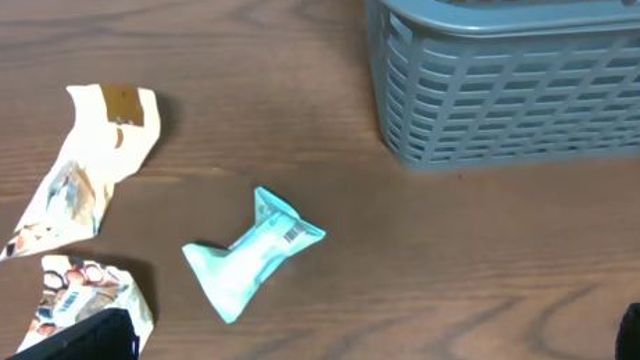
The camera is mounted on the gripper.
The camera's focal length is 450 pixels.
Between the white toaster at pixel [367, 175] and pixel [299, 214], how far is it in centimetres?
not in frame
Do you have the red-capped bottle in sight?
no
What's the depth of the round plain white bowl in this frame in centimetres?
can't see any round plain white bowl
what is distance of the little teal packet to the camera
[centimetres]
43.9
